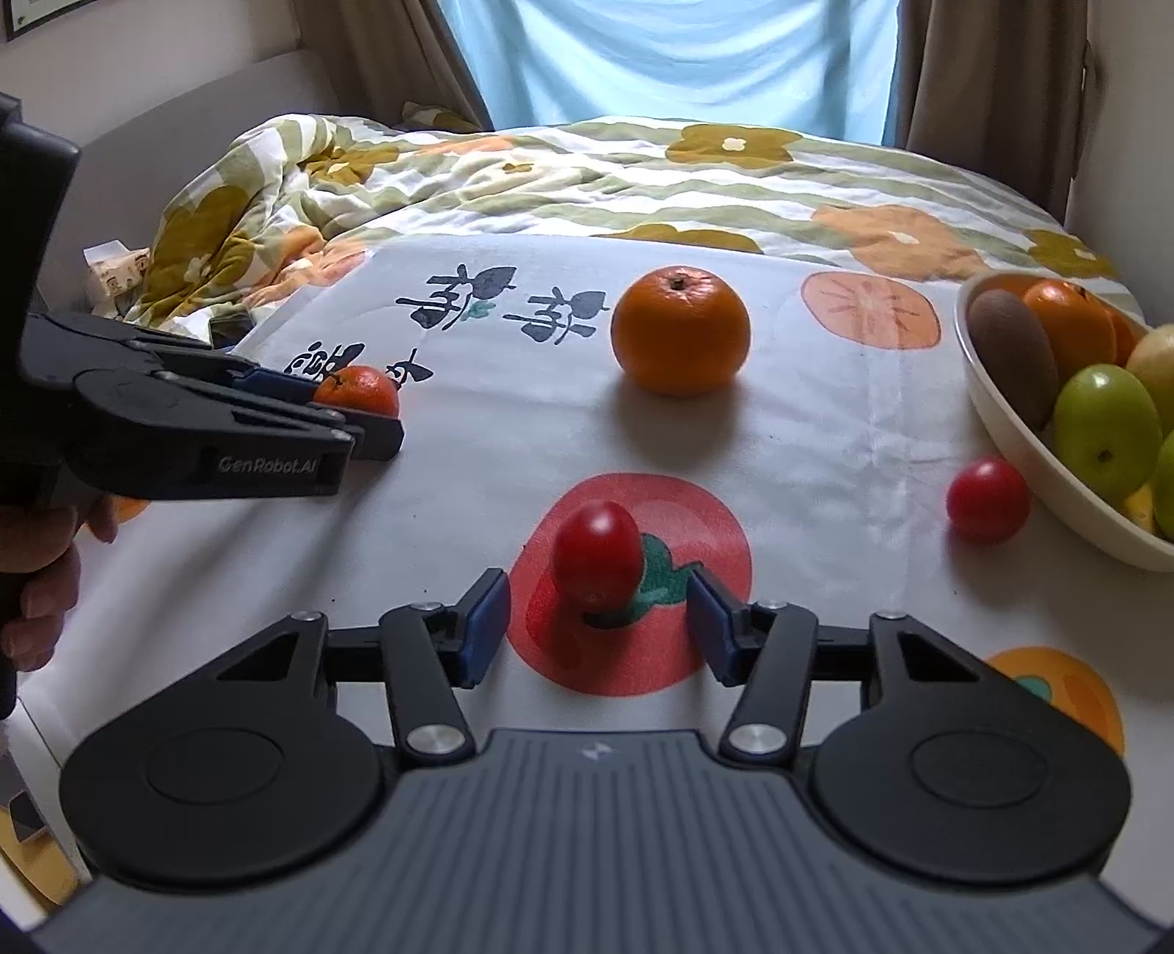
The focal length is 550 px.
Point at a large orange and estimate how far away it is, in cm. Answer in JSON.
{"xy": [680, 330], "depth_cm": 20.7}
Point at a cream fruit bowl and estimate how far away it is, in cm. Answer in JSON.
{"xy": [1028, 448], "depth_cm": 15.0}
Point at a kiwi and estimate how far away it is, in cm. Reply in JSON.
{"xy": [1012, 357], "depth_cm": 17.6}
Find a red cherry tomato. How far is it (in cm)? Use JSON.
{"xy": [596, 555], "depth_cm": 15.4}
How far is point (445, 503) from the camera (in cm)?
20.2
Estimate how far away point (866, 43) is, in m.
1.014
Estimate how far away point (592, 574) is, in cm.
15.3
